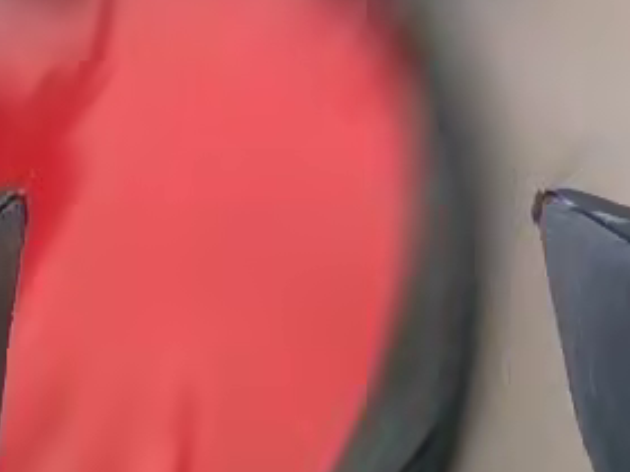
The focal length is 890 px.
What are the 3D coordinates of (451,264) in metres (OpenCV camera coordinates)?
(0.028, 0.006, 0.189)

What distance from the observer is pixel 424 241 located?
0.19 m

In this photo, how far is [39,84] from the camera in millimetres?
201

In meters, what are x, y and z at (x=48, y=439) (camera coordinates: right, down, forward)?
(-0.054, 0.041, 0.178)

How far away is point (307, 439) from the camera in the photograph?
0.18 meters

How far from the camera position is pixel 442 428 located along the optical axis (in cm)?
17.9

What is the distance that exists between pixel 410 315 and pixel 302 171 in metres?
0.04

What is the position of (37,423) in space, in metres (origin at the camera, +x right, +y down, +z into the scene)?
(-0.057, 0.039, 0.179)

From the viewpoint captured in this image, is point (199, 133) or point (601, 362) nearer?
point (601, 362)

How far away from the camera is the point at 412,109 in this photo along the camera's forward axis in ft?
0.66

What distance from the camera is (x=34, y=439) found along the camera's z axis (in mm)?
178

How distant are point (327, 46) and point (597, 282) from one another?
11.1 centimetres

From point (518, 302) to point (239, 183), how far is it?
6.3cm

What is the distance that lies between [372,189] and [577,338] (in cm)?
8.2

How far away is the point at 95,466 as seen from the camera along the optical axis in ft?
0.58

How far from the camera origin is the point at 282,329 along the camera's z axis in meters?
0.18

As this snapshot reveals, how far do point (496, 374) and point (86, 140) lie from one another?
0.10m

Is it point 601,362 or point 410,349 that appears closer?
point 601,362

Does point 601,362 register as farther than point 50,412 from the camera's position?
No

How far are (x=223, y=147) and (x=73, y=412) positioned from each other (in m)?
0.07

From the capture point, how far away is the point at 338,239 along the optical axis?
0.19 m
